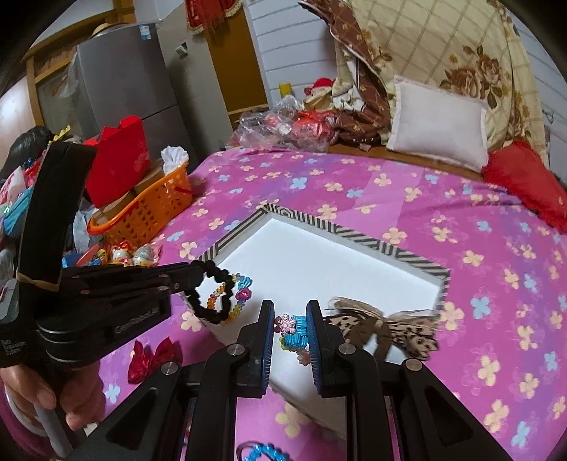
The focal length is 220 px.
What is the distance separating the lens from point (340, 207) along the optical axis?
414 millimetres

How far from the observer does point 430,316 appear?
17.7cm

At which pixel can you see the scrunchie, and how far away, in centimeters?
[212,299], 30.2 centimeters

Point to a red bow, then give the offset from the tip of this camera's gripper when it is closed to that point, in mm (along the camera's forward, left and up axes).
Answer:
[152,358], offset (103, 182, -108)

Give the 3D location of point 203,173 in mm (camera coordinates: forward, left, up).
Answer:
(655, 269, 259)

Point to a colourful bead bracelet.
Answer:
(241, 294)

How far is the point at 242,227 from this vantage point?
374 mm

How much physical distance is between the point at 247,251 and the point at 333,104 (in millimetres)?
759

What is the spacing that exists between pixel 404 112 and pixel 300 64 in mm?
581

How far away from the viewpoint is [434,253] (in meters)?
0.288

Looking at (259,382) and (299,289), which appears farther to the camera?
(299,289)

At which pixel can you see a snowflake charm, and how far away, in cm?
[285, 323], 11.9 cm

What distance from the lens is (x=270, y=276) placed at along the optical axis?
0.321 meters

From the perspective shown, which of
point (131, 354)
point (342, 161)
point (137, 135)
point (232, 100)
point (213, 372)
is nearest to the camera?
point (213, 372)

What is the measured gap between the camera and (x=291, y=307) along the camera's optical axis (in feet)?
0.908

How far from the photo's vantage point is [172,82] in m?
1.149

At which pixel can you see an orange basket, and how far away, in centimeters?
(149, 209), 45.6 centimeters

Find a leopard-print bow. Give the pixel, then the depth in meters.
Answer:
(389, 326), 0.199 meters

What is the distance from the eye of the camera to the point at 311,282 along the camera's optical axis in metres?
0.298

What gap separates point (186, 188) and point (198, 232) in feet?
0.543

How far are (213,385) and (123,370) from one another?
0.326m

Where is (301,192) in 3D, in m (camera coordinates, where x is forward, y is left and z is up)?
(0.483, -0.036, 0.136)

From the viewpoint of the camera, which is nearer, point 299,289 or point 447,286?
point 447,286
